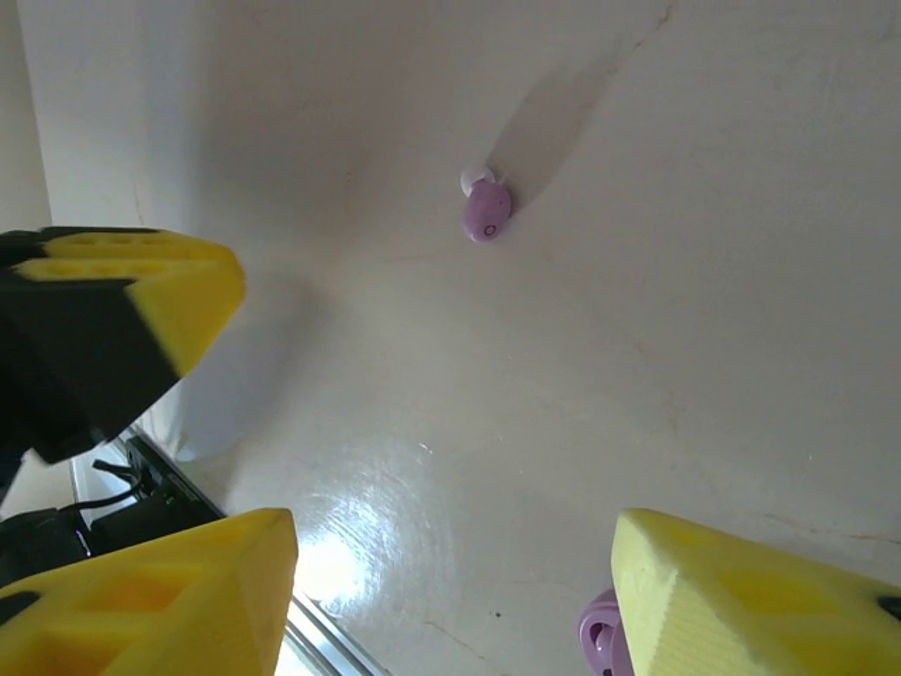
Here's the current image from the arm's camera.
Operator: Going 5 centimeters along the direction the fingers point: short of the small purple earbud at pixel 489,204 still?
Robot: yes
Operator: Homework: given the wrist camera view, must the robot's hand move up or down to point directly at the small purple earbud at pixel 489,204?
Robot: up
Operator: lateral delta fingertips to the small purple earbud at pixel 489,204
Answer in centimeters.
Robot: right 1.2 centimeters
